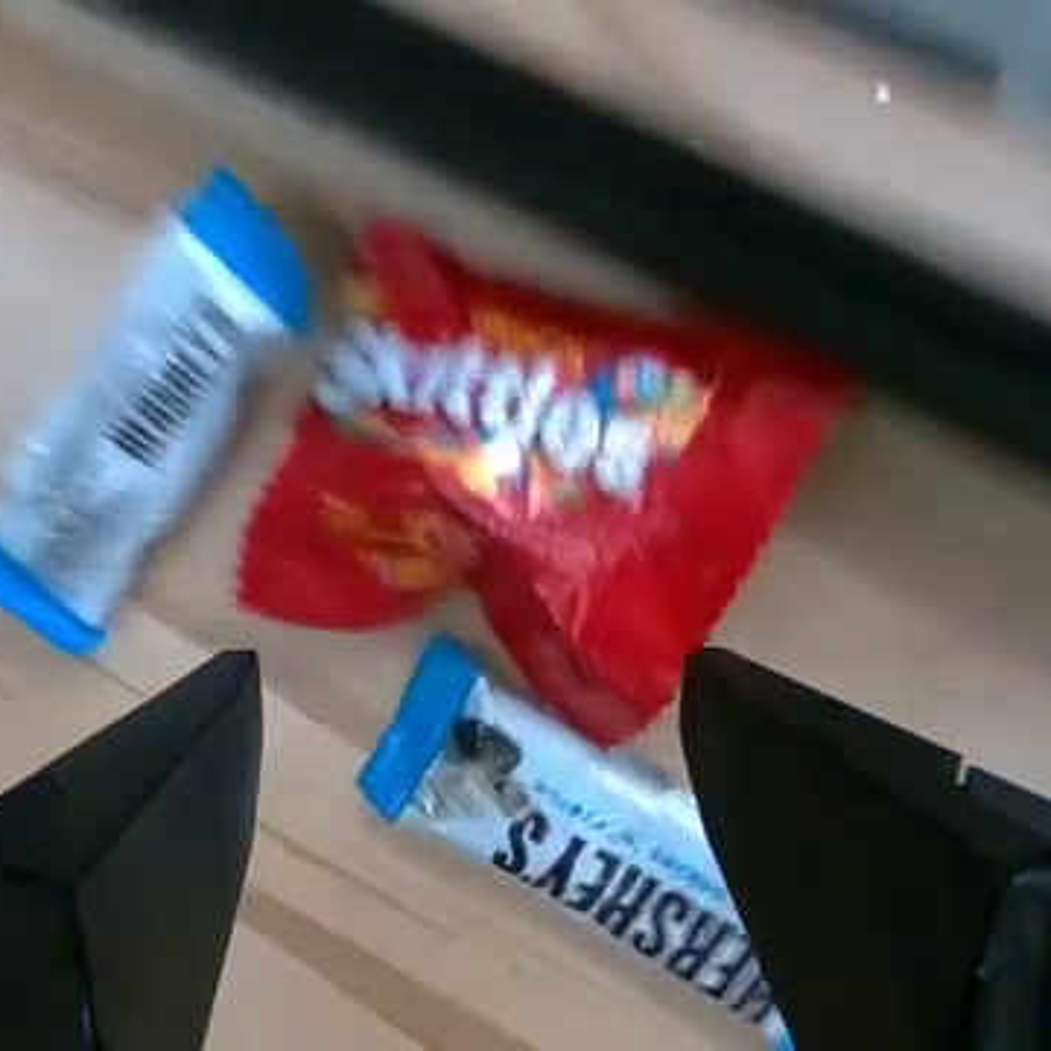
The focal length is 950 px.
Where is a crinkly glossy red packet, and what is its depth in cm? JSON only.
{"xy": [547, 453], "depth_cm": 14.5}
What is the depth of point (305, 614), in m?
0.166
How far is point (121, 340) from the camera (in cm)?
16.4
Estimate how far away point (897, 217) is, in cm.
13.9
